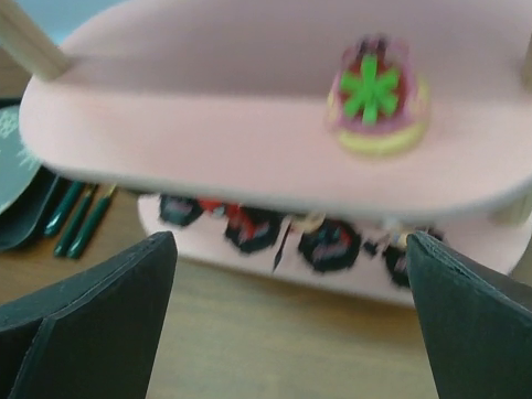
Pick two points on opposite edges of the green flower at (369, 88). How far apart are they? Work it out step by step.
Physical size ≈ 3.2 cm
Endpoints: (369, 55), (369, 125)
Size in the image = 125 - 55 = 70 px
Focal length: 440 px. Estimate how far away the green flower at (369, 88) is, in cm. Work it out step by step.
Distance = focal length * physical size / size in the image = 440 * 3.2 / 70 = 20.1 cm
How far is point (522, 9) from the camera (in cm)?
25.1
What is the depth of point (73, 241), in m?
0.510
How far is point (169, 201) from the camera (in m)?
0.459
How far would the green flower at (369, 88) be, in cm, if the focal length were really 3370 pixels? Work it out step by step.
Distance = focal length * physical size / size in the image = 3370 * 3.2 / 70 = 154.1 cm
